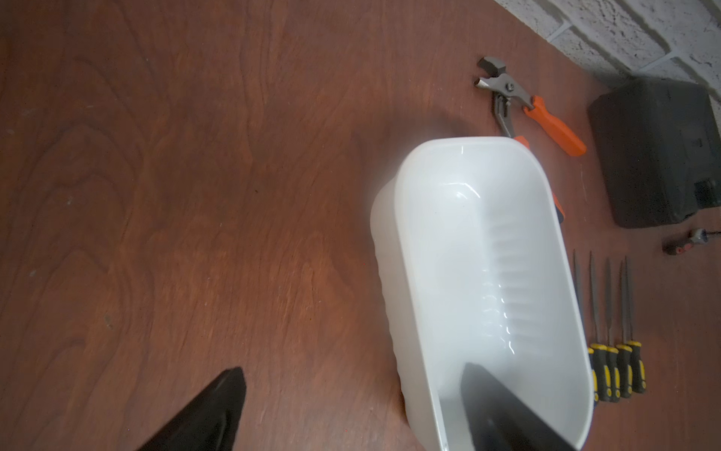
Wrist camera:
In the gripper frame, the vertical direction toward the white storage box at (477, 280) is down.
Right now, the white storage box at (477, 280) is 21.3cm from the gripper tips.
